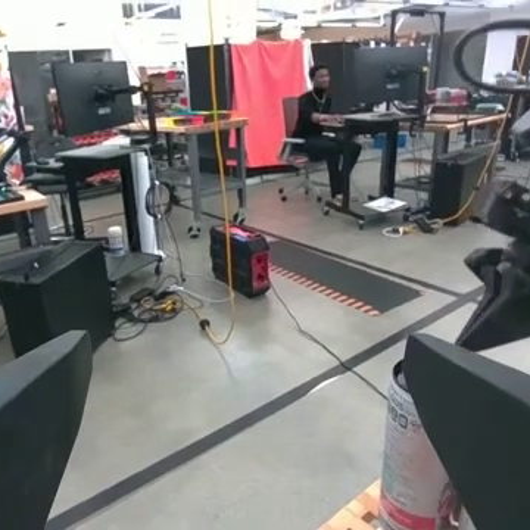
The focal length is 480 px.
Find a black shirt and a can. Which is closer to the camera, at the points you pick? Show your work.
Black shirt: pixel (314, 103), depth ≈ 457.9 cm
Can: pixel (418, 495), depth ≈ 35.2 cm
Compare the depths: 35.2 < 457.9
Closer to the camera: can
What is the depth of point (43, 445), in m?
0.082
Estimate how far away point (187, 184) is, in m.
4.598
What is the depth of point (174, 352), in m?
2.614
